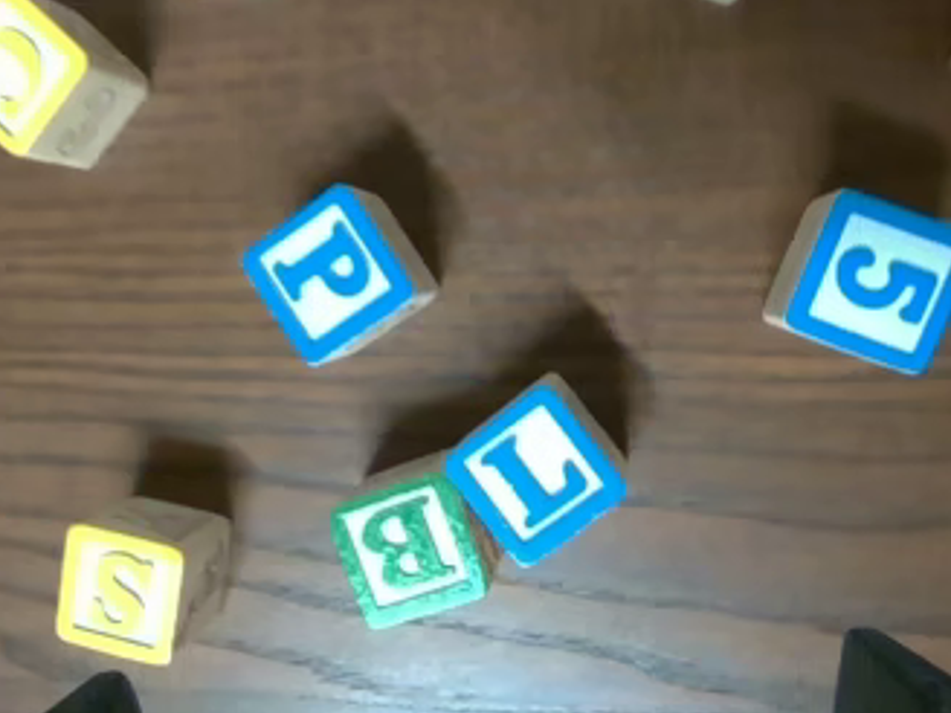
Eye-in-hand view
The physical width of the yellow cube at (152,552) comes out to 4 cm.
